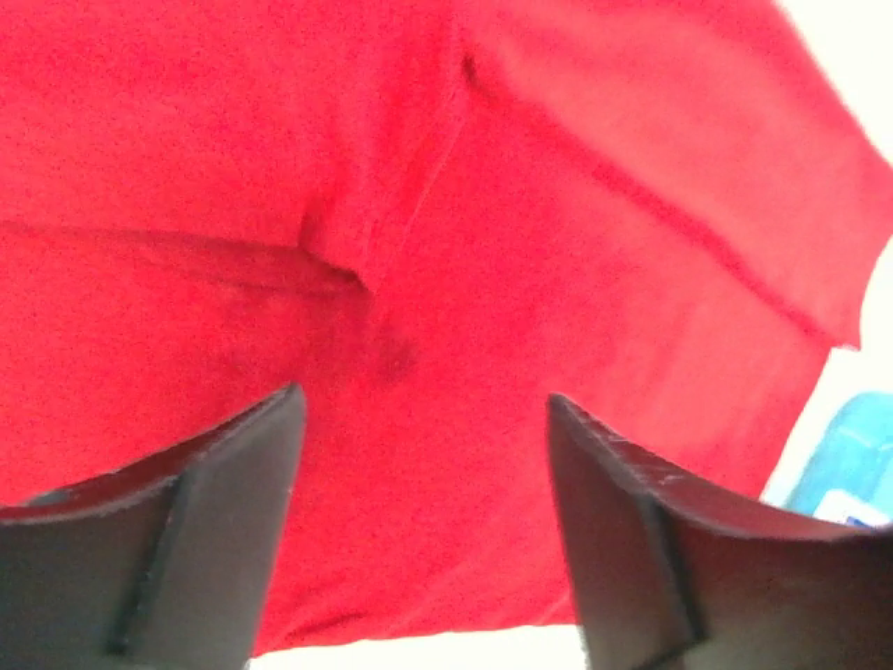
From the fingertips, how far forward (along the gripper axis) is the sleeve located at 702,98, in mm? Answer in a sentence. The sleeve located at 702,98 lies ahead of the gripper tips, along the gripper axis, by 184mm.
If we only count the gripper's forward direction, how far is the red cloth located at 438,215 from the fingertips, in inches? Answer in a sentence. The approach-axis offset between the TCP and the red cloth located at 438,215 is 3.7in.
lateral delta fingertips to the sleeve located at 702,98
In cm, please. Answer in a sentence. The left/right gap between the gripper fingers and the sleeve located at 702,98 measures 13.2cm right.
